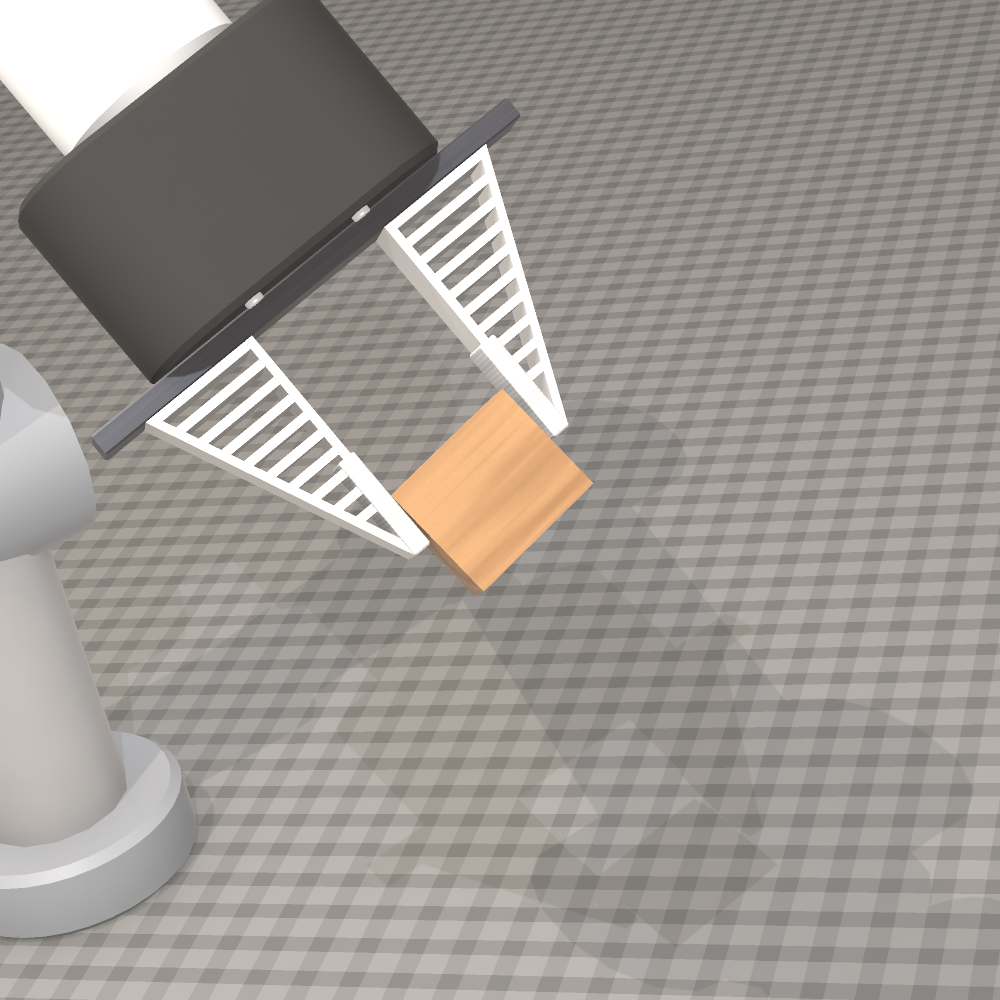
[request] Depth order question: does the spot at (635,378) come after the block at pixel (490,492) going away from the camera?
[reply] yes
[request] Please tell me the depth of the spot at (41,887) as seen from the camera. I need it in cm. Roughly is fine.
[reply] around 105 cm
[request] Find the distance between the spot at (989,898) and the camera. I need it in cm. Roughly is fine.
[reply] around 97 cm
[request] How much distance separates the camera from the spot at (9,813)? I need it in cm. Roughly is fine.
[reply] around 107 cm
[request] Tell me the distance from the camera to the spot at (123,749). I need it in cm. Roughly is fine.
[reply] around 113 cm
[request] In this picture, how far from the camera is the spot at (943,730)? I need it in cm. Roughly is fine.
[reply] around 107 cm
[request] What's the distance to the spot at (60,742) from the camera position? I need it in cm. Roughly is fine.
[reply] around 106 cm
